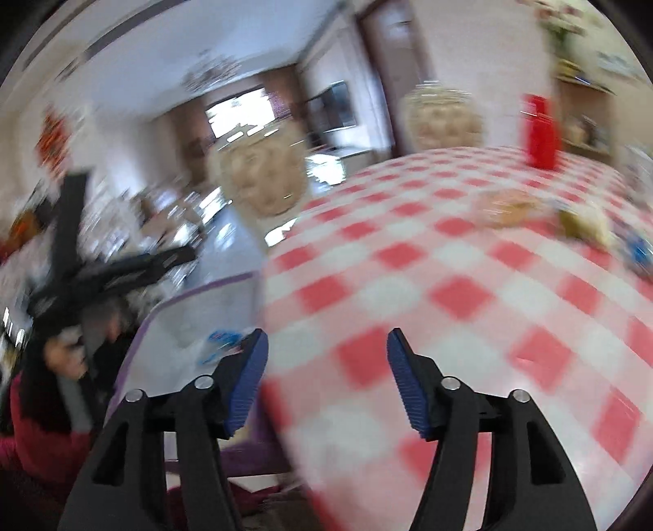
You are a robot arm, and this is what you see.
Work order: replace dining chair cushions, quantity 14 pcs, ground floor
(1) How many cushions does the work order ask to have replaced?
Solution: 14 pcs
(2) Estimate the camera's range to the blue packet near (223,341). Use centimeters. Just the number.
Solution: 42.1
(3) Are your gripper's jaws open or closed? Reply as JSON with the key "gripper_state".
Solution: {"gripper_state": "open"}
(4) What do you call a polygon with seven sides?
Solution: a heptagon
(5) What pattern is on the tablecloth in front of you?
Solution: red and white checks
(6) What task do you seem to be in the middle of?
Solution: clearing items off a table
